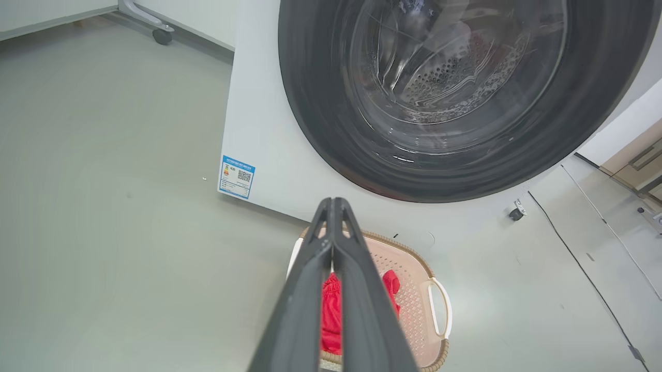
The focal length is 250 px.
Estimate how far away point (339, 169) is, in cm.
47.1
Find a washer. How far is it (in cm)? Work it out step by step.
Pixel: (412, 104)
Opposite edges: (225, 124), (600, 124)
Size in the image = 600 - 225 = 375 px
Real size ≈ 62.3 cm
Depth = focal length * real size / size in the image = 250 * 62.3 / 375 = 41.5 cm
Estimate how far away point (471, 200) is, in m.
0.523
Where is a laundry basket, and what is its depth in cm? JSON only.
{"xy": [396, 257], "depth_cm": 54.5}
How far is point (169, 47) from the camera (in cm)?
97.9
